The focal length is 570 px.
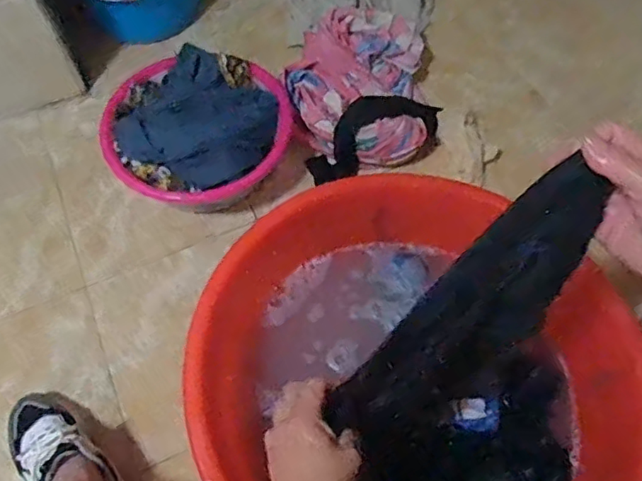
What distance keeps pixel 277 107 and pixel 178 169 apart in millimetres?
196

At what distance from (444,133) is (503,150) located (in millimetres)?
140

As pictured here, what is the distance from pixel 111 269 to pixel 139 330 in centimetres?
11.6

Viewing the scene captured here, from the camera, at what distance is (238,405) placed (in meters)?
0.70

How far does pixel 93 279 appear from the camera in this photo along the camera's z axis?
869mm

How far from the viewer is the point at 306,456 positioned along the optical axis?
457mm

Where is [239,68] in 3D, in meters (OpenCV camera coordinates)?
(-0.139, -0.293, 0.950)

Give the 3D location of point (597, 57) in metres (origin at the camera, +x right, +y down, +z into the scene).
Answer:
(0.545, -0.364, 1.165)

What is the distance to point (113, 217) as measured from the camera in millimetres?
921

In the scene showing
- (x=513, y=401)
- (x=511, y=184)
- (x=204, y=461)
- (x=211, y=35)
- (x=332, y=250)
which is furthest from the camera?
(x=211, y=35)

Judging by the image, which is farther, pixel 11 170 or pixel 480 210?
pixel 11 170

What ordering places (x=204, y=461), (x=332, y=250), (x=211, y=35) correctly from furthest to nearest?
(x=211, y=35), (x=332, y=250), (x=204, y=461)

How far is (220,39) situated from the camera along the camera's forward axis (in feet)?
3.92

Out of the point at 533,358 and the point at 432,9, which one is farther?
the point at 432,9

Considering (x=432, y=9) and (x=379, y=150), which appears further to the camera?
(x=432, y=9)

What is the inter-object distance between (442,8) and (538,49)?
8.63 inches

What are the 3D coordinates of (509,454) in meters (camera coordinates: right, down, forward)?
(0.233, 0.265, 0.737)

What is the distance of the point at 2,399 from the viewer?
0.78 metres

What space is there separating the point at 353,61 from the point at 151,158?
42.4 centimetres

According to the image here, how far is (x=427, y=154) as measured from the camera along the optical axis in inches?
39.11

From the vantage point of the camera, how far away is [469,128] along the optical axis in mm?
996

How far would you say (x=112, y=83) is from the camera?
1.05 m

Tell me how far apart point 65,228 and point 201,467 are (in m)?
0.51
